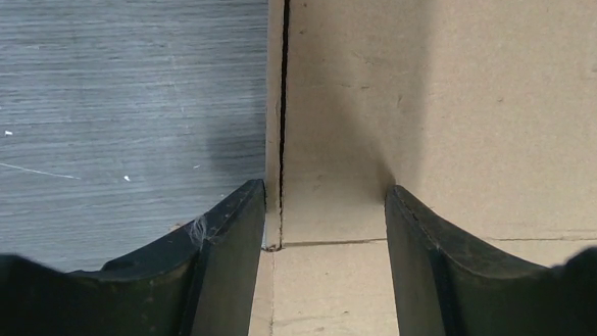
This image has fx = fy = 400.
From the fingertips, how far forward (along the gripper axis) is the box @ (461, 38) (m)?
about 0.049 meters
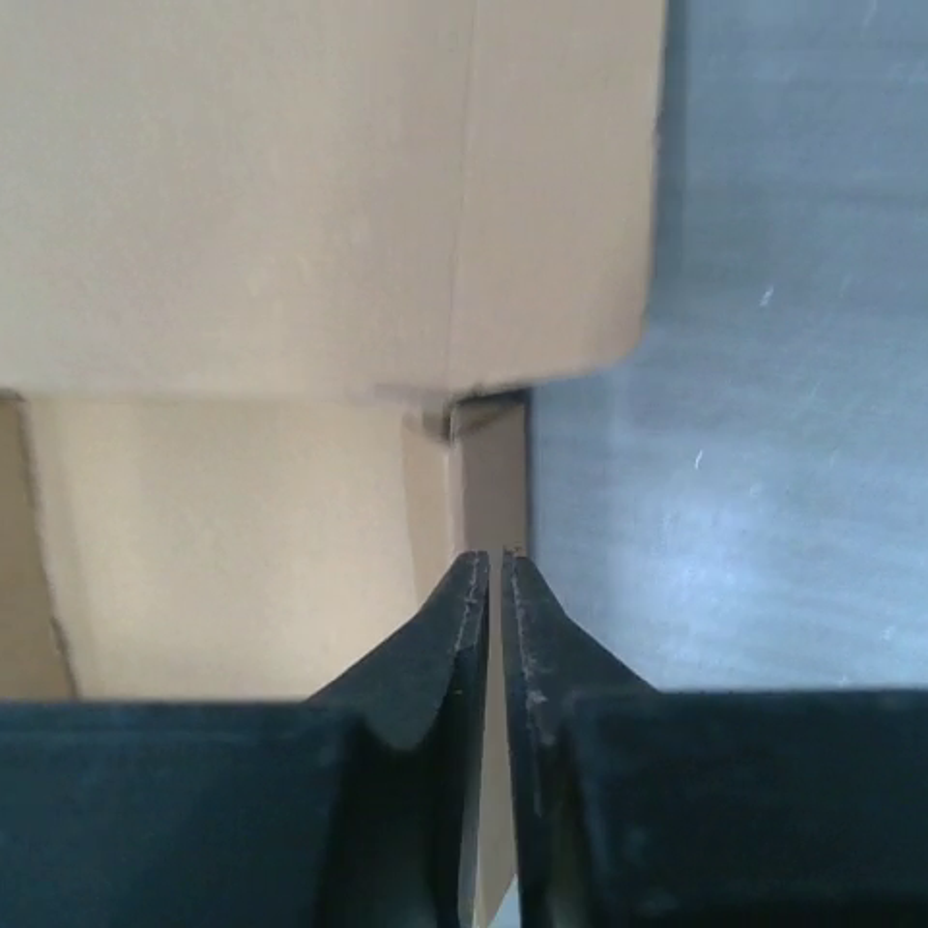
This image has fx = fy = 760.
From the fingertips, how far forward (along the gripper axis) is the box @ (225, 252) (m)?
about 0.127 meters
